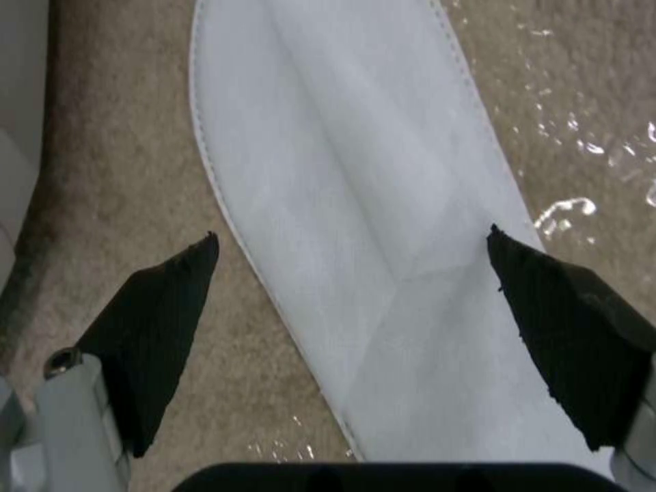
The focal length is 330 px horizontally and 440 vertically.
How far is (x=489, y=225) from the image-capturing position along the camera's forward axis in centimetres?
12.3

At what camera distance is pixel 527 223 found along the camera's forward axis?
0.12 meters

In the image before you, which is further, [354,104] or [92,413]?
[354,104]

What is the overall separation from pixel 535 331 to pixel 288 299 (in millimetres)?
91

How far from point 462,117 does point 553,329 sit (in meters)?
0.07

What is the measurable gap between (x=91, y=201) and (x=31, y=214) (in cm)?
4.4

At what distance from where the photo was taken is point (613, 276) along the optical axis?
0.12 metres

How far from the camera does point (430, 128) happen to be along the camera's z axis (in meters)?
0.13

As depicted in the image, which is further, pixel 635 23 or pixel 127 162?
pixel 127 162

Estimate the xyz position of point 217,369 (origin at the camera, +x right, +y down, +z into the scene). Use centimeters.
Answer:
(-5.3, 4.4, 15.9)

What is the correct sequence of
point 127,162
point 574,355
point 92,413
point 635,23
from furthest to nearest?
point 127,162 → point 635,23 → point 574,355 → point 92,413

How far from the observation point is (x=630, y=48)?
0.12m

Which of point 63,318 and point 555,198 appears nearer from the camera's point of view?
point 555,198

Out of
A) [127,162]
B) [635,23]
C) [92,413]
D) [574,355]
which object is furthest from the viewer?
[127,162]

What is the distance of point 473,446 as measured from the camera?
0.406 feet

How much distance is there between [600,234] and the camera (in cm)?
11.9

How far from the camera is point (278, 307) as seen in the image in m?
0.15

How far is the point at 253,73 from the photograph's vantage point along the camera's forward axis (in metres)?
0.14

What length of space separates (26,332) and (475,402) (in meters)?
0.23

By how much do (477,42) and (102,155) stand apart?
186 millimetres

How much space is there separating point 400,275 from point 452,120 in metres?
0.05

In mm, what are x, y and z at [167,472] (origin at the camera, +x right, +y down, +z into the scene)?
(-81, 85, 165)

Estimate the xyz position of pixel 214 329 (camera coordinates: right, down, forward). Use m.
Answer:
(-0.055, 0.030, 0.160)
